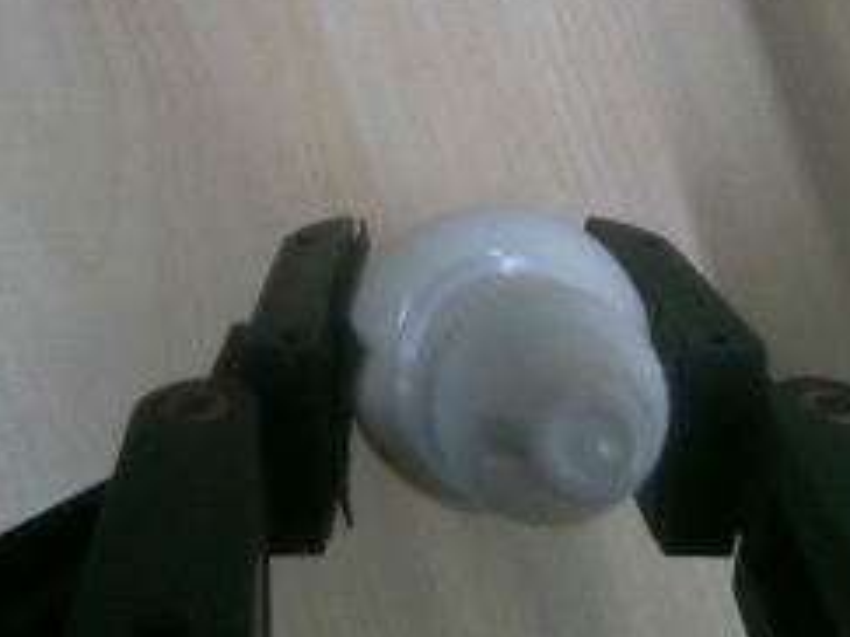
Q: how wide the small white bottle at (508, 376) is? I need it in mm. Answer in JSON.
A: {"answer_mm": 30}
